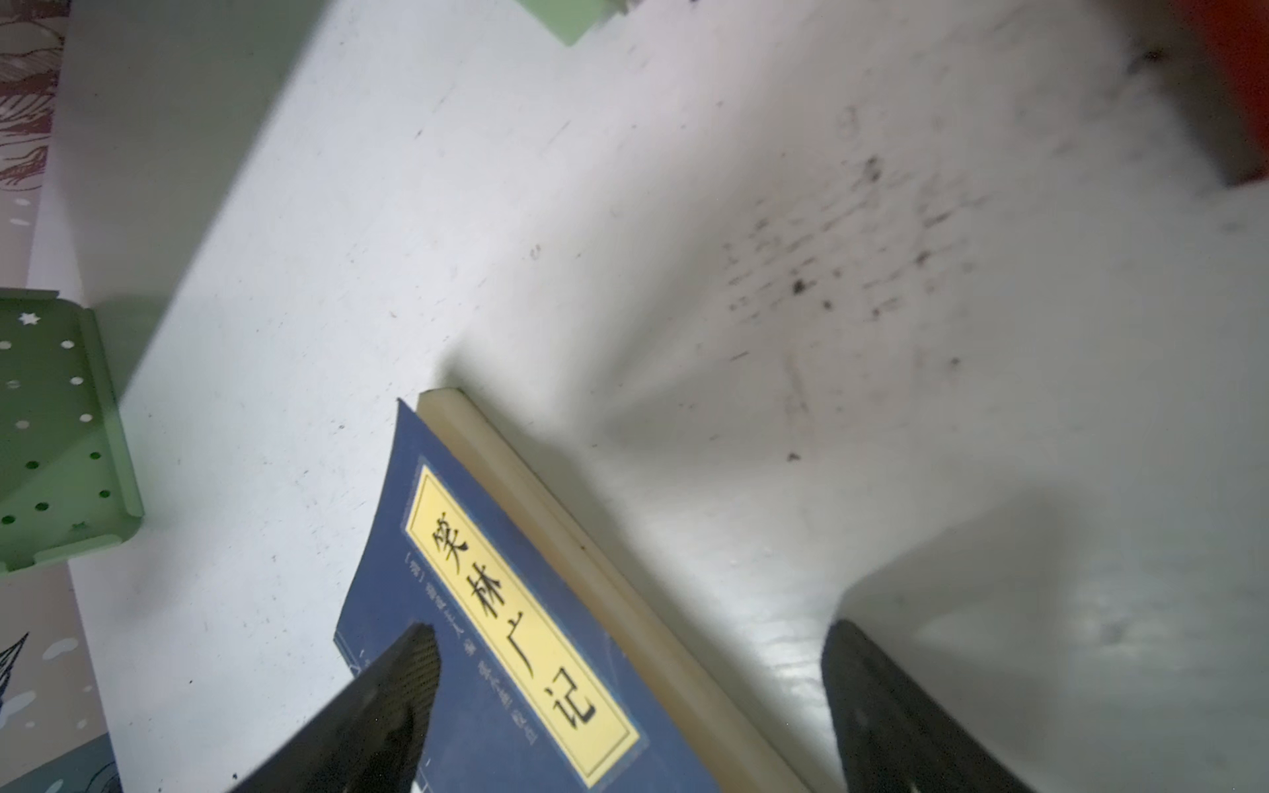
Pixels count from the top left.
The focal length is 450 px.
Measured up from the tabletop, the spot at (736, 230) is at 0.0 centimetres.
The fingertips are 2.5 centimetres off the tabletop.
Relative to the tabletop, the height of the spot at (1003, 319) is 0.0 centimetres.
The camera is 9.9 centimetres above the tabletop.
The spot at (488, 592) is 1.6 centimetres above the tabletop.
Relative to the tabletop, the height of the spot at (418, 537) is 1.5 centimetres.
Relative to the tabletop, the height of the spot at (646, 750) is 1.5 centimetres.
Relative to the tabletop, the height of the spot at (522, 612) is 1.6 centimetres.
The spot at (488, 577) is 1.6 centimetres above the tabletop.
